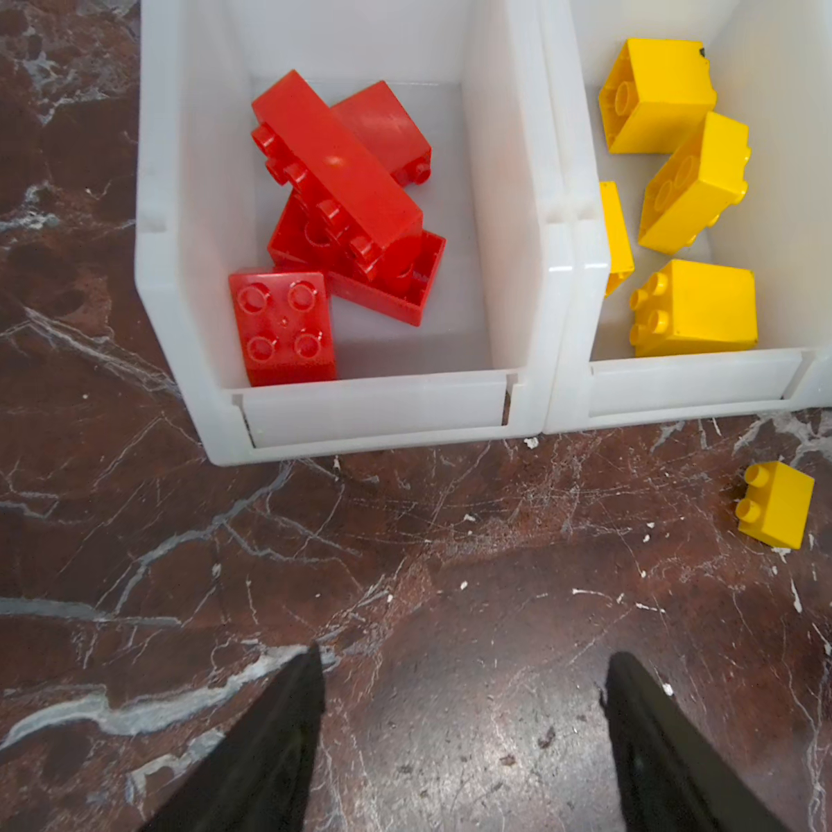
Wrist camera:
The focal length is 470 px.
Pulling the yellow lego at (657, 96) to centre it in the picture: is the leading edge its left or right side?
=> left
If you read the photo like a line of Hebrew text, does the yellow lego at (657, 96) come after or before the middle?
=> before
